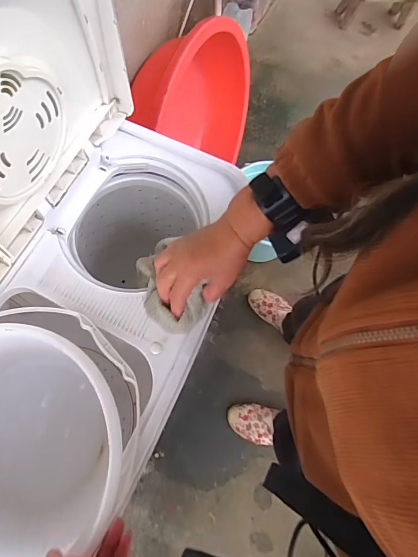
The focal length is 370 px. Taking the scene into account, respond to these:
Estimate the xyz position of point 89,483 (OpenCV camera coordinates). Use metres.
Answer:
(-0.190, 0.306, 0.610)

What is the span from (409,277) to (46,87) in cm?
41.4

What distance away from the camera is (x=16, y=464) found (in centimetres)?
60.1

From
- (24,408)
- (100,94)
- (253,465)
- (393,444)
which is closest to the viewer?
(393,444)

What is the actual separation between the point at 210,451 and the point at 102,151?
967mm

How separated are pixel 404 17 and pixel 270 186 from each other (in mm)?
2155

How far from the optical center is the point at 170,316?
0.479 meters

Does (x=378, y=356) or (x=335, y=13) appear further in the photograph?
(x=335, y=13)

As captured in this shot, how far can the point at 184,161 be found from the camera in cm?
58.4

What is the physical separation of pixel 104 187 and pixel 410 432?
54.3cm

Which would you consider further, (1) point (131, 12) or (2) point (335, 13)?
(2) point (335, 13)

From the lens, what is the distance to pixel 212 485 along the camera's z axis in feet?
3.856

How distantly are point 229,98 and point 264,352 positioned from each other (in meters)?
0.857

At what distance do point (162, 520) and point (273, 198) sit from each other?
106.3 centimetres

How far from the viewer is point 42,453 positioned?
614 millimetres

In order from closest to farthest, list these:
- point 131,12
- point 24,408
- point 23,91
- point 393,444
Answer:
point 393,444 → point 23,91 → point 24,408 → point 131,12

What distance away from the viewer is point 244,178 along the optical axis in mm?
593

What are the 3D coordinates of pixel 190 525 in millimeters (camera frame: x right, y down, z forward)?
(-65, 648, 1127)

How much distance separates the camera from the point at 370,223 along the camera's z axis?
259 millimetres

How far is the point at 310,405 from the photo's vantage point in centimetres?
43.5

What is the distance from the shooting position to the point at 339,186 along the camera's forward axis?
39.7cm

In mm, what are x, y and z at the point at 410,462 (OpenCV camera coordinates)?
(100, 90, 223)

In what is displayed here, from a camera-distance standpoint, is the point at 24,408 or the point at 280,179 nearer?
the point at 280,179
